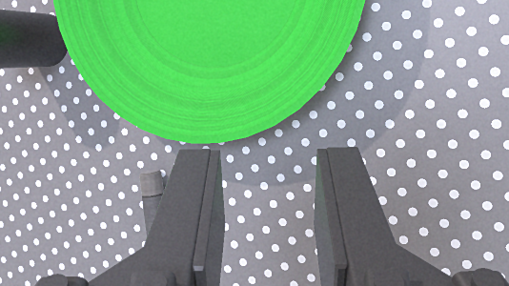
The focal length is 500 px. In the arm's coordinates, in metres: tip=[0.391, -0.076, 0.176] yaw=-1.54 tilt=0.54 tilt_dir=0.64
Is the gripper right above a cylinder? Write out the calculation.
Cylinder: pixel (7, 39)
Where the gripper would land: (351, 122)
Error right in the picture ≈ -0.155 m
Error up in the picture ≈ 0.040 m
Picture right, in the arm's axes = (cos(yaw), sin(yaw)) = (cos(-1.54), sin(-1.54)) = (0.031, -1.000)
Picture up, in the arm's axes = (-sin(yaw), cos(yaw)) = (1.000, 0.031)
Move = error right · picture right + error up · picture up = -0.155 · (0.031, -1.000) + 0.040 · (1.000, 0.031) = (0.035, 0.156) m
Goal = tip + move = (0.391, -0.076) + (0.035, 0.156) = (0.426, 0.080) m
Distance to move = √(0.035² + 0.156²) = 0.160 m
Lined up (within 0.02 m)? 0.160 ≥ 0.02, so no
